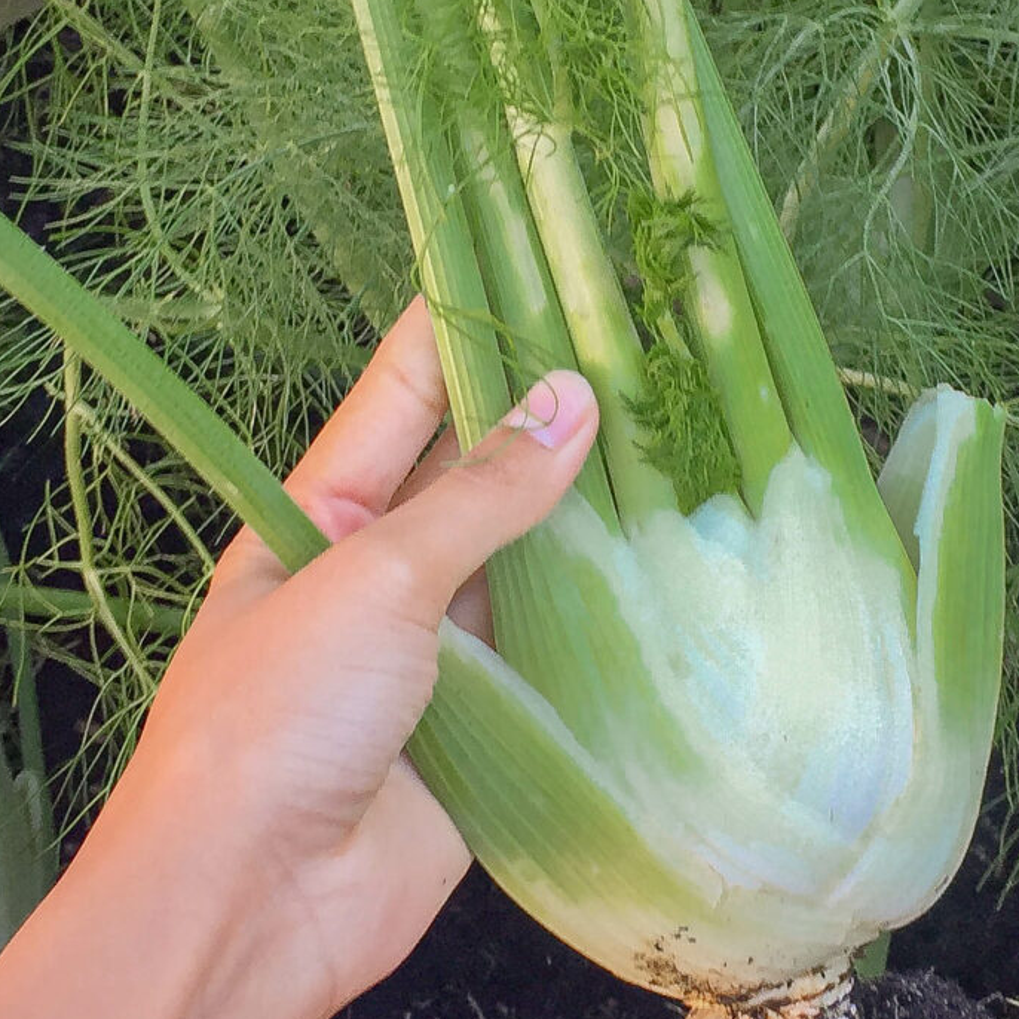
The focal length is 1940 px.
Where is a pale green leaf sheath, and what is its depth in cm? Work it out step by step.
Position in the image: (740, 719)
Edges: (517, 896), (997, 520)
Apparent size = √((997 - 517)² + (896 - 520)²) = 610 px
True size ≈ 10.1 cm
Distance from the camera = focal length × true size / apparent size = 1940 × 10.1 / 610 = 32.1 cm
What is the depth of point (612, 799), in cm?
31.8
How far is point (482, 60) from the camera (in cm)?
30.6
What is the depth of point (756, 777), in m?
0.319
